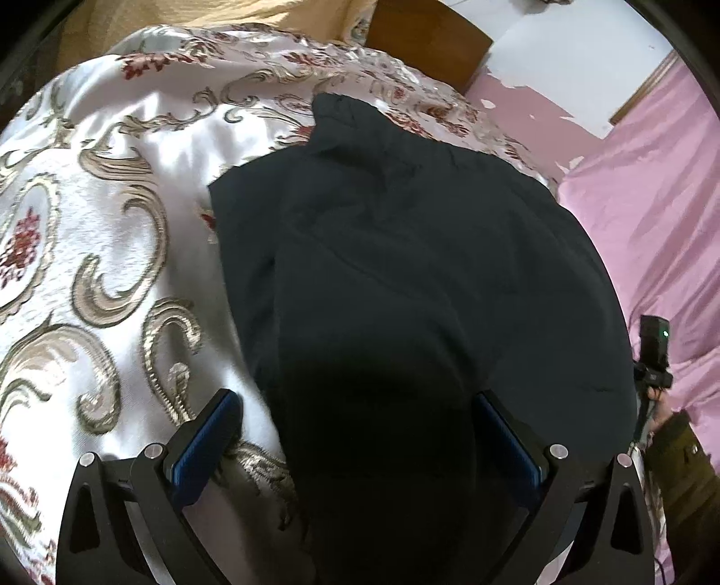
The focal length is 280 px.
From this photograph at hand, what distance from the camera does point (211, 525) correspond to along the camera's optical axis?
6.3 cm

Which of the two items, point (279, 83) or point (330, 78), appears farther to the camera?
point (330, 78)

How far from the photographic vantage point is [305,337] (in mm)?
91

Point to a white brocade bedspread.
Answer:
(104, 216)

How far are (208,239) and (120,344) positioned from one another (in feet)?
0.230

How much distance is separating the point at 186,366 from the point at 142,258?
5.0 cm

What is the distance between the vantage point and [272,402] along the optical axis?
100 millimetres

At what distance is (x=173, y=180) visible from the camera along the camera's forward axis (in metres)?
0.121

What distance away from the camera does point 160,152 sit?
0.415 ft

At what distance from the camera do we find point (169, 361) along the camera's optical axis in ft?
0.266

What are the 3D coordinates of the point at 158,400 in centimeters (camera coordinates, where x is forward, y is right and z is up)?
(7.2, -6.5, -2.9)

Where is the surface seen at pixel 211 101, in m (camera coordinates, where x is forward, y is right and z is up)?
(0.178, -0.136, 0.201)

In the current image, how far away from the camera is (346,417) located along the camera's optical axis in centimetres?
8.3

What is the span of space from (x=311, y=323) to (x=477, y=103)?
5.785 feet

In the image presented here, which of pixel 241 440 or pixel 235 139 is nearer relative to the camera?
pixel 241 440

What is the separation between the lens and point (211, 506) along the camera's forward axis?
0.222ft

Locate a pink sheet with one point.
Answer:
[652,202]

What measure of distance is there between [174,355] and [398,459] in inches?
3.31

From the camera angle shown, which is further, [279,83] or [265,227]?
[279,83]

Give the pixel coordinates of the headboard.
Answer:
(428,40)
